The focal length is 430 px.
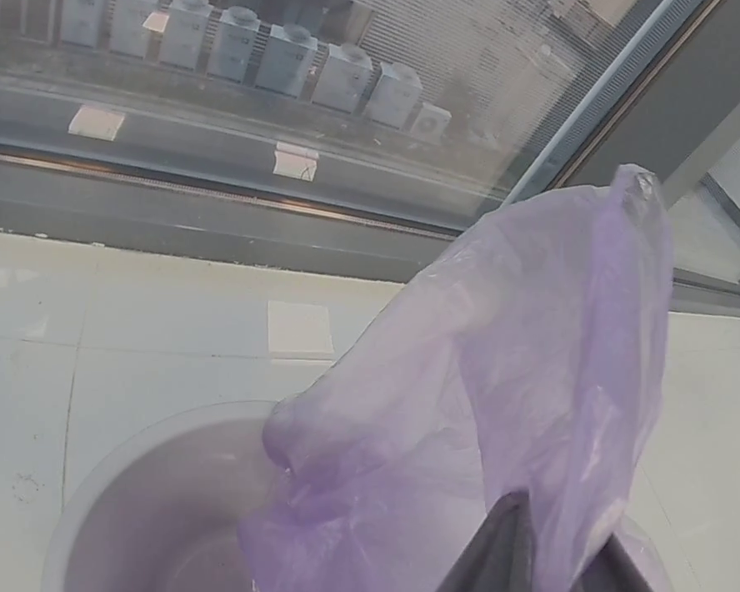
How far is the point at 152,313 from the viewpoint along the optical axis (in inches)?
20.33

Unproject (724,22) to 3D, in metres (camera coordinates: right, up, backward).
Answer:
(0.422, 0.362, -0.357)

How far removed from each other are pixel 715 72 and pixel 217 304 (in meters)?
0.70

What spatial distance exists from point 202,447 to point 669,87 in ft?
2.12

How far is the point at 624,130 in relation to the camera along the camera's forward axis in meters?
0.52

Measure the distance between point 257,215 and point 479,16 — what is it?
382mm

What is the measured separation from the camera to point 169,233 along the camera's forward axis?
54.2 cm

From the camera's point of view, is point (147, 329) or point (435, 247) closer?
point (147, 329)

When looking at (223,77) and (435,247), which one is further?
(435,247)

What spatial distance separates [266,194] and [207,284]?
14.8cm

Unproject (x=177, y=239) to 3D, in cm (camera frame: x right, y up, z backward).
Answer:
(-24.3, 6.6, -55.1)

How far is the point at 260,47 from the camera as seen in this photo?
46.5 centimetres

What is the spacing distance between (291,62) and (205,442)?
1.376 feet

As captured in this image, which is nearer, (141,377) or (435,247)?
(141,377)

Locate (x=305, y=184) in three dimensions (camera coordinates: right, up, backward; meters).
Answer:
(-0.095, 0.154, -0.622)

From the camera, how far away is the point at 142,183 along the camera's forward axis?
21.76 inches

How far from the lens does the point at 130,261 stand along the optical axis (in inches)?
21.31

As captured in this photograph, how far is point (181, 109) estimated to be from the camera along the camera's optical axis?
1.670 ft

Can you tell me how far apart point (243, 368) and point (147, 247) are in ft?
0.64

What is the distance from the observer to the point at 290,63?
0.49 meters

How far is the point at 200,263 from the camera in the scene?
1.896 feet
